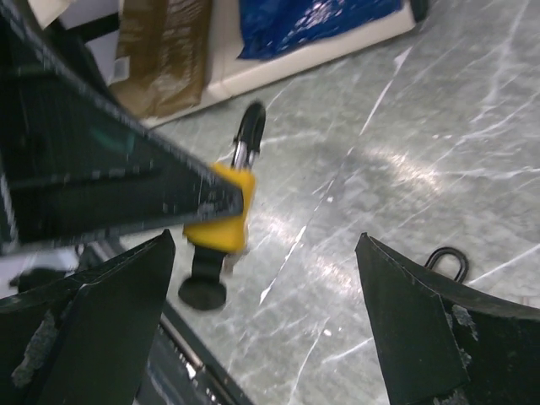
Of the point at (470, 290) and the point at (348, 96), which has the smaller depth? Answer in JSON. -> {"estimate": "point at (470, 290)"}
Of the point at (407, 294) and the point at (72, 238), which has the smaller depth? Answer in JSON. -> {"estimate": "point at (407, 294)"}
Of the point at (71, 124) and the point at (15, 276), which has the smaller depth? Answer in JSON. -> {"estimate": "point at (71, 124)"}
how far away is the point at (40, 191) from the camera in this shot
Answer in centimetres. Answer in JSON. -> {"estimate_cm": 11.5}
